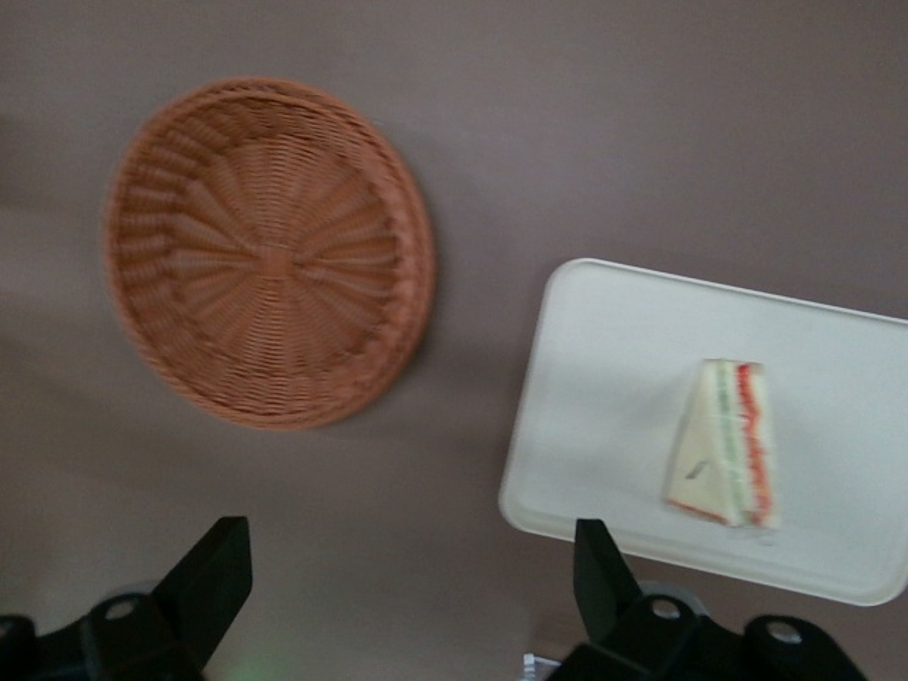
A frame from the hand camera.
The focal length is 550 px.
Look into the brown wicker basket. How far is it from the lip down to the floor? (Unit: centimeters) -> 5 centimeters
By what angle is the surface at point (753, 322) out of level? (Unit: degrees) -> 0°
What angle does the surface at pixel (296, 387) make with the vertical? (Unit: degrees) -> 47°
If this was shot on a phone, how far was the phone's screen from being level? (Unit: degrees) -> 12°
